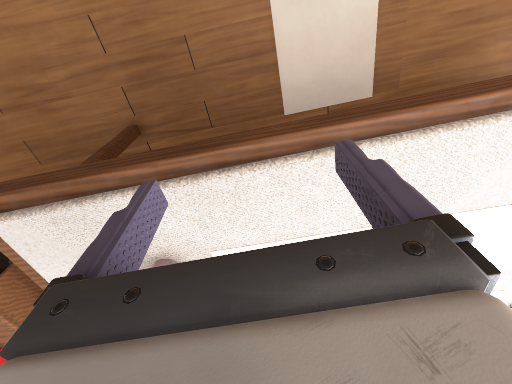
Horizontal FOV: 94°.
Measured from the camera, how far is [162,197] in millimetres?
153

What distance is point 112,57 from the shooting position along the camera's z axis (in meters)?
0.995

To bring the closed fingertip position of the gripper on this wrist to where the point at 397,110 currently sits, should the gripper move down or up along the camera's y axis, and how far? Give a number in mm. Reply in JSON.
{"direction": "up", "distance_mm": 151}

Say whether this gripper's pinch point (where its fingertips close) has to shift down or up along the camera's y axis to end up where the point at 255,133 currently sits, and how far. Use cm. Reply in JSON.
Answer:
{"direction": "up", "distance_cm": 11.6}

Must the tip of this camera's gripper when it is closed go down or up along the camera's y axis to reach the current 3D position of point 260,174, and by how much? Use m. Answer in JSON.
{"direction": "up", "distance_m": 0.025}

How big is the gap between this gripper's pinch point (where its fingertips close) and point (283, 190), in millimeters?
367

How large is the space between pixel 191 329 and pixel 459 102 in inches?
24.39

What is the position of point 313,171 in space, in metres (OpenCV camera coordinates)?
(0.118, -0.042, 0.493)

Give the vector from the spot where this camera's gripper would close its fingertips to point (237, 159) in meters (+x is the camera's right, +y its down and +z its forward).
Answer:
(-0.033, -0.058, 0.354)

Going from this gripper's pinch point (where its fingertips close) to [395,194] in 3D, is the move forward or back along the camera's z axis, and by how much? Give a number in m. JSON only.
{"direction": "back", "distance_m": 0.061}

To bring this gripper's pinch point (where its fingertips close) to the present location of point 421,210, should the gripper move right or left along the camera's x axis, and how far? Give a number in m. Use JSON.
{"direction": "right", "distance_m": 0.063}

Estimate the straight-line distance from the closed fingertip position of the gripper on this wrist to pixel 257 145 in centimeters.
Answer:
35.1

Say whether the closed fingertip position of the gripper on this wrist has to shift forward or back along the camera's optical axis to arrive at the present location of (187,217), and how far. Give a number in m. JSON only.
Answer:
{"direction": "forward", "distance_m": 0.385}

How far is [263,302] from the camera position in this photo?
53 mm

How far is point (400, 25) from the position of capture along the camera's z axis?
0.993 metres

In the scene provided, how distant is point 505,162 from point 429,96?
0.699 ft

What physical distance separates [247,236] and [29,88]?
119.8 centimetres

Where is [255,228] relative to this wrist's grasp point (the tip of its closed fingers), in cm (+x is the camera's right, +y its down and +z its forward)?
(0.5, 9.7, 41.4)

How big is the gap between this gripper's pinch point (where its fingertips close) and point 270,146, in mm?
355

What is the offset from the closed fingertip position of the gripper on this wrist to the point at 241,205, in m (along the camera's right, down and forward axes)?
(-0.026, 0.040, 0.376)
